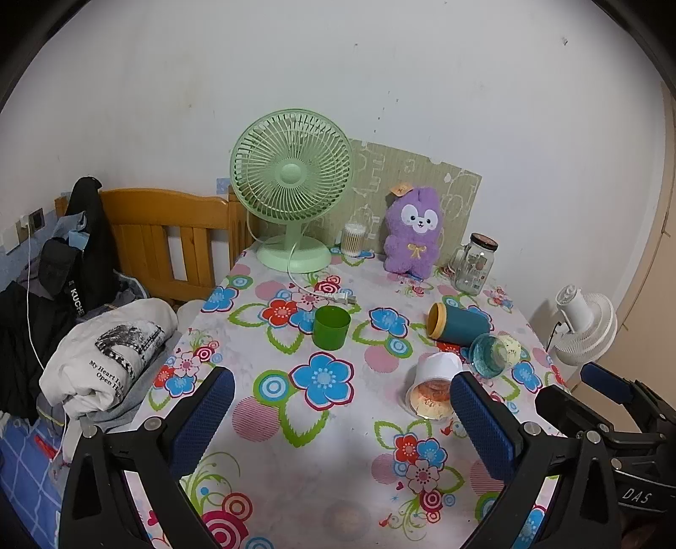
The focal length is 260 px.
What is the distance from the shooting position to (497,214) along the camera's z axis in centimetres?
61.9

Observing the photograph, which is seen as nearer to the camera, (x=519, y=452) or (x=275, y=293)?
(x=519, y=452)

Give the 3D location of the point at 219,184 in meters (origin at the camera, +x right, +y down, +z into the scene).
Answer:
(-0.320, -0.293, 0.595)

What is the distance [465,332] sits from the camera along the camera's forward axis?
40.1 centimetres

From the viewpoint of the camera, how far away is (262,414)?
0.27 metres

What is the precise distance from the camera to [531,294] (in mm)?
753

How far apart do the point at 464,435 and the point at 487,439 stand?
267 millimetres

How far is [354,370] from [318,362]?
51 mm

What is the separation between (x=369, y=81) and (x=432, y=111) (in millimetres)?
167

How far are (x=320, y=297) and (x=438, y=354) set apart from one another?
248mm

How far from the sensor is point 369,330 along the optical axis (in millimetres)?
427

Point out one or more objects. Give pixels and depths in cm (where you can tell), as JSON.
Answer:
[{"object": "green cup", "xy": [331, 326]}, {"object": "floral tablecloth", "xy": [295, 465], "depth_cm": 22.6}, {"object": "purple plush", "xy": [412, 232], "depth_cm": 56.9}, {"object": "glass mug jar", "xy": [475, 264]}, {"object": "green desk fan", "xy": [291, 186], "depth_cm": 40.3}, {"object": "cotton-swab jar", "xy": [354, 240], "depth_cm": 63.1}]

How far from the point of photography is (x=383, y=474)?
229 mm

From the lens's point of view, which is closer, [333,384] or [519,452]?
[519,452]

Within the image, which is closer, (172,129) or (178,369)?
(178,369)

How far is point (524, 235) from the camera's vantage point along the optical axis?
2.104 ft

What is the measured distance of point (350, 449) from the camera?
25.2cm

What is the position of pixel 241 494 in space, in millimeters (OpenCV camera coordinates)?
(-97, 195, 185)
